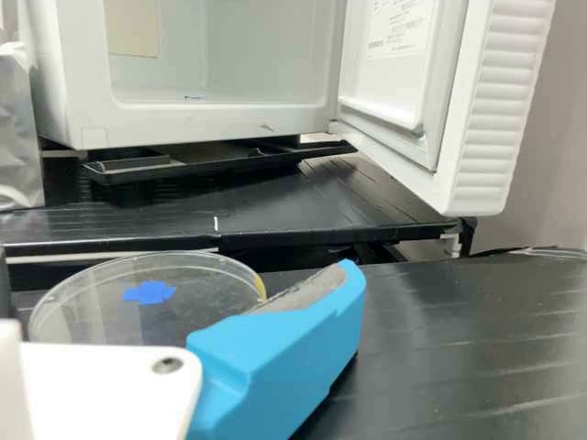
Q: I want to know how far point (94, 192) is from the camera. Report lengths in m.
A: 0.35
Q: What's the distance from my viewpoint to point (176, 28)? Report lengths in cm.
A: 61
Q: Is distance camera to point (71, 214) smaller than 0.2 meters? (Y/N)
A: N
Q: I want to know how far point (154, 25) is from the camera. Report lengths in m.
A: 0.58
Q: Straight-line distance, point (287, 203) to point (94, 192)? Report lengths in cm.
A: 17
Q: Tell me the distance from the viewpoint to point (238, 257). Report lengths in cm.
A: 28
